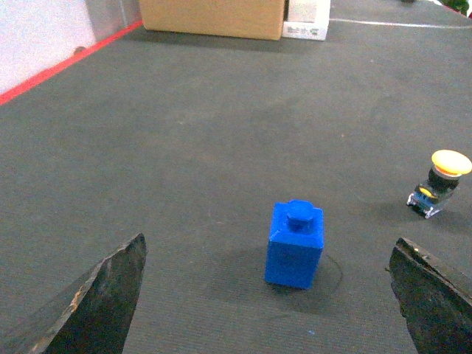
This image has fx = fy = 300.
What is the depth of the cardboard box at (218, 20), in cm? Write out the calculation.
True size ≈ 45.7 cm
Edges: (142, 20), (282, 20)
Apparent size = 282 - 142 = 140 px
Distance from the camera = focal length · true size / apparent size = 300 · 45.7 / 140 = 97.9 cm
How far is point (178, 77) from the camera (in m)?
0.70
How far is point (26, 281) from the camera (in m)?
0.30
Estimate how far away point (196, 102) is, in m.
0.61
